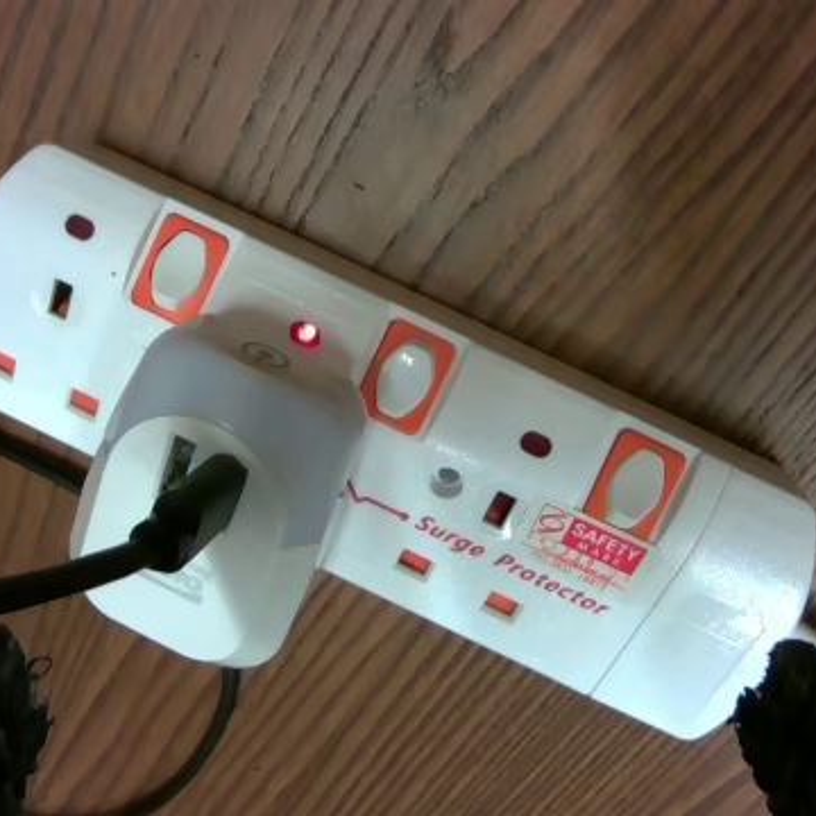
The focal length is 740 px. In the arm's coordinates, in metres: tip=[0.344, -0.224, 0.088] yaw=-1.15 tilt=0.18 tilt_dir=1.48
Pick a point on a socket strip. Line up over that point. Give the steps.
Socket strip: pixel (558, 522)
Spot straight below the gripper: (458, 464)
Offset right in the image: about 0.022 m
Offset up in the image: about -0.011 m
Image right, in the arm's axes = (cos(yaw), sin(yaw)) = (cos(-1.15), sin(-1.15)) = (0.408, -0.913)
Image up, in the arm's axes = (-sin(yaw), cos(yaw)) = (0.913, 0.408)
Move = offset right * image right + offset up * image up = 0.022 * (0.408, -0.913) + (-0.011) * (0.913, 0.408) = (-0.001, -0.025) m
New position = tip + move = (0.344, -0.224) + (-0.001, -0.025) = (0.343, -0.249) m
Length of the move = sqrt((-0.001)^2 + (-0.025)^2) = 0.025 m
Lined up before moving (within 0.02 m)? 0.025 >= 0.02, so no
